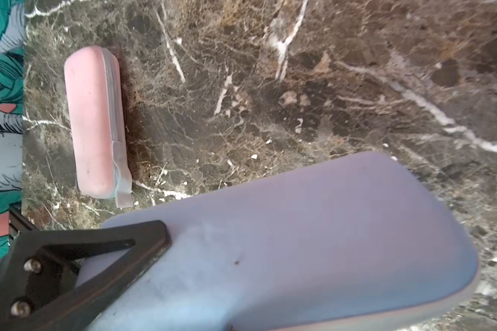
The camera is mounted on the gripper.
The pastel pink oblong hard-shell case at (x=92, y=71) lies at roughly 0.30 metres from the camera.
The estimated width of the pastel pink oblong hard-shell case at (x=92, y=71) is 0.07 metres.
